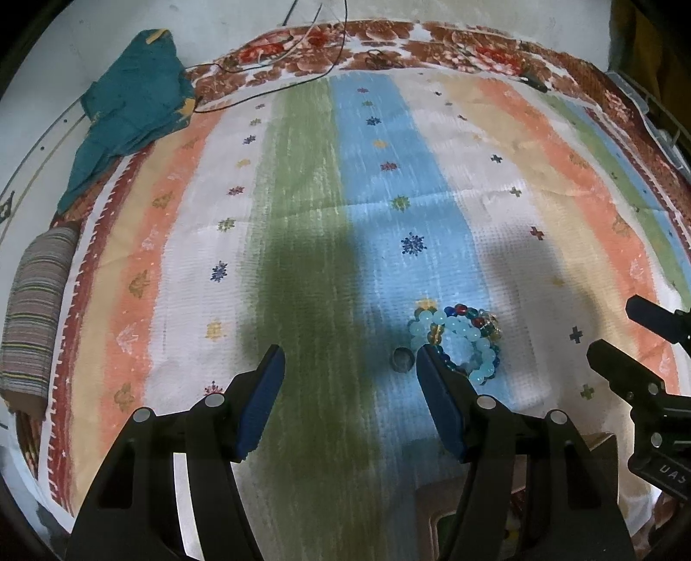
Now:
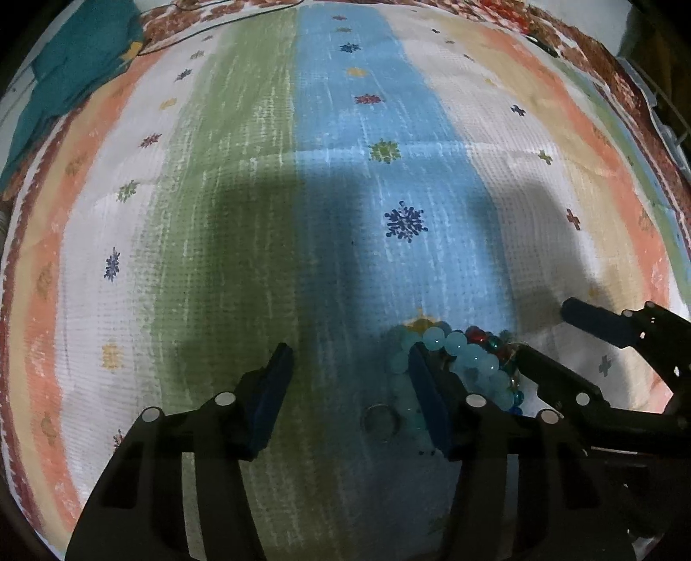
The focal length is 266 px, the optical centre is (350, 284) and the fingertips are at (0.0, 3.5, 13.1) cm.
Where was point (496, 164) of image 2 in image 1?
[474, 203]
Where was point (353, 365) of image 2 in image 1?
[384, 326]
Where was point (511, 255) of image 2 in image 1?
[483, 260]
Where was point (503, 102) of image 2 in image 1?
[485, 154]
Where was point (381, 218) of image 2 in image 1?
[399, 243]
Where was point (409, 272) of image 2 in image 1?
[417, 274]
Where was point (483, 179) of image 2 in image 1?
[463, 215]
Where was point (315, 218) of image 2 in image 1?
[361, 245]
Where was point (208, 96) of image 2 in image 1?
[276, 161]
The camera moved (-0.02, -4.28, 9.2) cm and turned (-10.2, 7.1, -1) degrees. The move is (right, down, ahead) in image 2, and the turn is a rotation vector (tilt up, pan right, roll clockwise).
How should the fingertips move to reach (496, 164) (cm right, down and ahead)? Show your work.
Match in image 1: (474, 203)
Lens distortion: too large to triangulate
Depth by eye ≈ 15.3 cm
Right of the camera ≈ 10.3 cm
Down from the camera ≈ -8.5 cm
From the fingertips = (right, down, depth) - fingertips = (10.3, -8.5, 15.3) - (0.0, 3.5, 13.1) = (10.3, -12.0, 2.2) cm
Is that point where the fingertips would close? no
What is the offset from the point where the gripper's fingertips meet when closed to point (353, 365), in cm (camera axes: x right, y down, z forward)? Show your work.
Match in image 1: (384, 326)
Lens distortion: small
Without the rotation = (384, 326) rotated by (10.2, -7.1, 1) degrees = (350, 278)
Shift in y = 278 - 365 = -87 px
Pixels from centre = 278 - 284 = -6 px
Depth = (focal length · move down - pixels from centre · move ahead) / shift = (266 · (-4.28) - (-6) · 9.2) / (-87) = (-1138.48 - (-55.2)) / (-87) = -1083.28 / (-87) = 12.5 cm
Right of the camera = (x - centre x) · depth / focal length = (353 - 350) · 12.5 / 266 = 0.1 cm
Down from the camera = (y - centre y) · depth / focal length = (365 - 284) · 12.5 / 266 = 3.8 cm
From the fingertips = (right, down, depth) - fingertips = (0.1, 3.8, 12.5) - (0.0, 3.5, 13.1) = (0.1, 0.3, -0.6) cm
Is that point where the fingertips would close? yes
